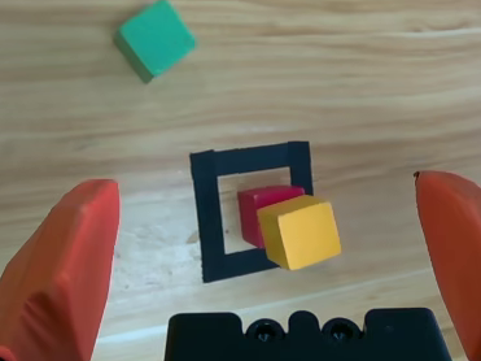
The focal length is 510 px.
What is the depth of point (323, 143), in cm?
43.3
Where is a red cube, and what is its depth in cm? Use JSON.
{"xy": [254, 200], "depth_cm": 37.8}
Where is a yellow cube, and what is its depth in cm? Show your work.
Pixel: (300, 233)
Endpoints: (264, 241), (335, 223)
Span in pixels = sqrt((335 - 264)^2 + (241 - 223)^2) = 73 px
True span: about 5.0 cm
Distance = focal length * true span / span in pixels = 510 * 5.0 / 73 = 34.9 cm
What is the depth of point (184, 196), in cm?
39.8
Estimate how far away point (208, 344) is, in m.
0.076
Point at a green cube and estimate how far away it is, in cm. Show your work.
Pixel: (153, 39)
Endpoints: (128, 59), (180, 21)
Span in pixels = sqrt((180 - 128)^2 + (59 - 21)^2) = 64 px
True span: about 4.5 cm
Distance = focal length * true span / span in pixels = 510 * 4.5 / 64 = 35.9 cm
